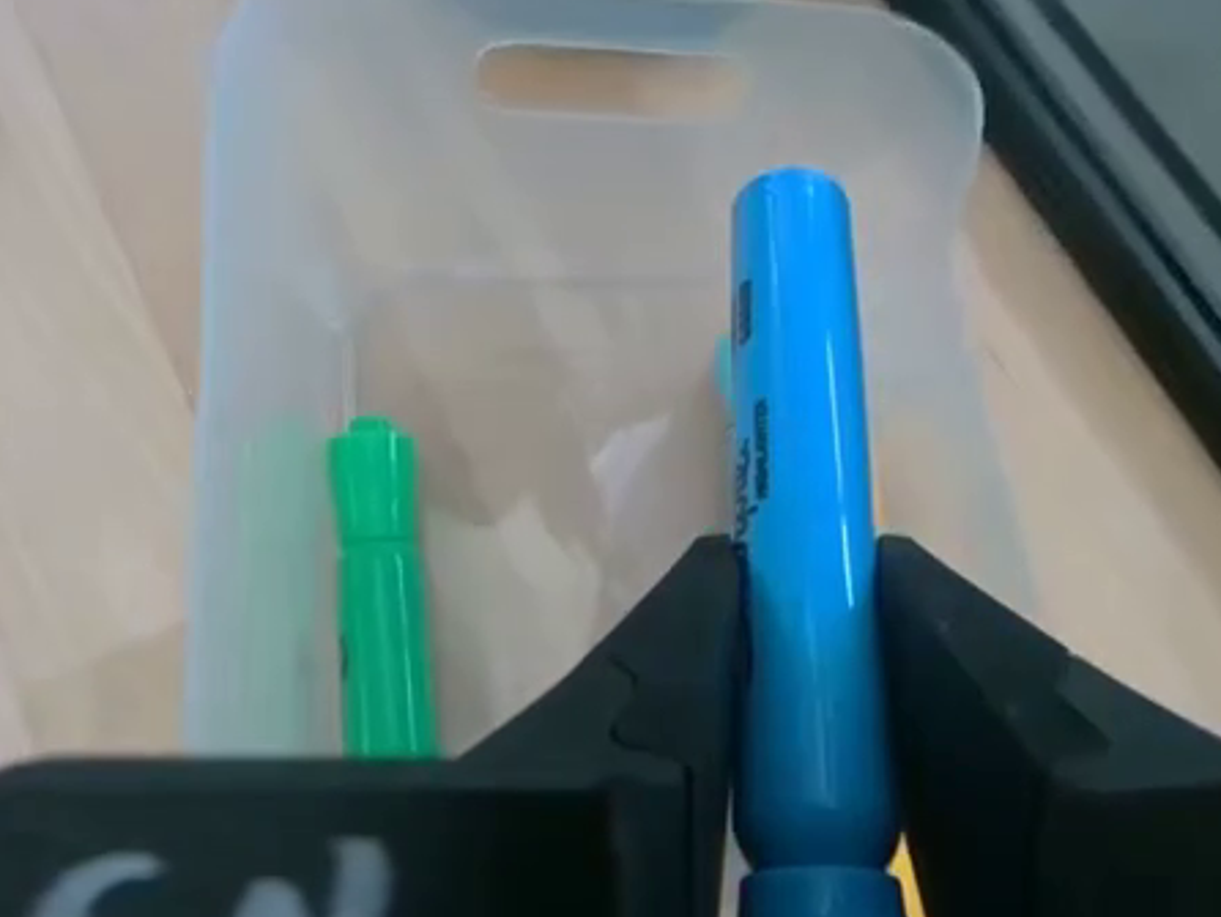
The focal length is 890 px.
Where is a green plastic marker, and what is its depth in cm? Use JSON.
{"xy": [381, 600], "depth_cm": 17.5}
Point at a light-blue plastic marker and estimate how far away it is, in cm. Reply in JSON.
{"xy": [795, 505], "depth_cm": 9.8}
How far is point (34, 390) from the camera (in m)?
0.191
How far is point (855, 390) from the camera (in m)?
0.111
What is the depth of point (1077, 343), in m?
0.272
